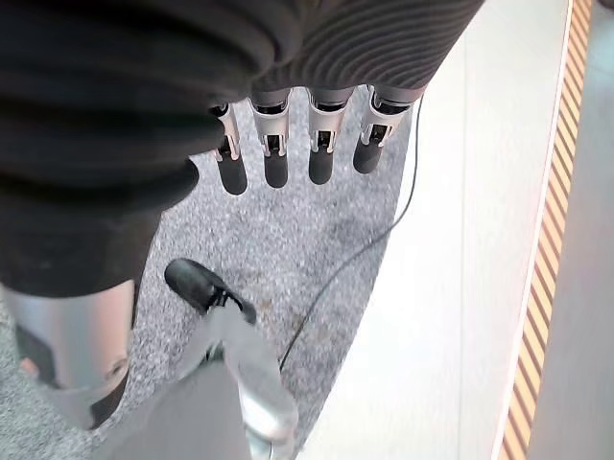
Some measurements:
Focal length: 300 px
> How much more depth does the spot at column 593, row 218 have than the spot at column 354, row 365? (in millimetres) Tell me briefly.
By about 245 millimeters.
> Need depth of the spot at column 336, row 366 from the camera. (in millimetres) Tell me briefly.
637 millimeters or so.
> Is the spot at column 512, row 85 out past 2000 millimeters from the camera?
No.
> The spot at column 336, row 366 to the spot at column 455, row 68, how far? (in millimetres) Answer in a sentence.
I'd say 877 millimeters.
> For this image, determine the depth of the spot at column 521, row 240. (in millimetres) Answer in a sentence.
The spot at column 521, row 240 sits about 821 millimeters away.
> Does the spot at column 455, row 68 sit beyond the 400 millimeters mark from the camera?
Yes.
